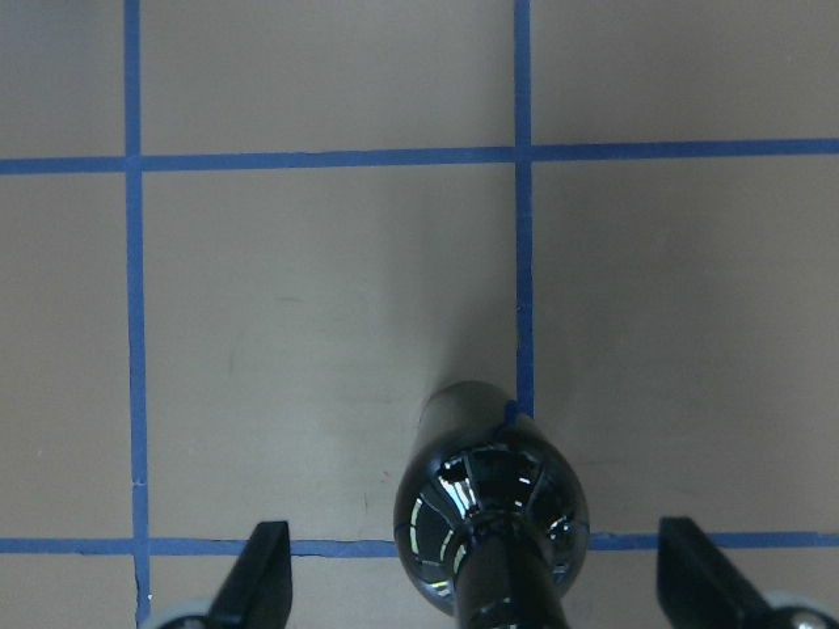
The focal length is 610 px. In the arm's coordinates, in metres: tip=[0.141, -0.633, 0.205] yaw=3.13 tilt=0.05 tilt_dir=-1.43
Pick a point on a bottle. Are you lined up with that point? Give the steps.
Bottle: at (490, 514)
Spot straight below the gripper: (458, 464)
Error right in the image ≈ 0.010 m
Error up in the image ≈ -0.014 m
Image right, in the arm's axes = (cos(yaw), sin(yaw)) = (cos(3.13), sin(3.13)) = (-1.000, 0.012)
Image up, in the arm's axes = (-sin(yaw), cos(yaw)) = (-0.012, -1.000)
Move = error right × image right + error up × image up = 0.010 × (-1.000, 0.012) + (-0.014) × (-0.012, -1.000) = (-0.010, 0.014) m
Target = tip + move = (0.141, -0.633) + (-0.010, 0.014) = (0.131, -0.619) m
Length of the move = √((-0.010)² + 0.014²) = 0.017 m
Lined up (within 0.02 m)? 0.017 < 0.02, so yes
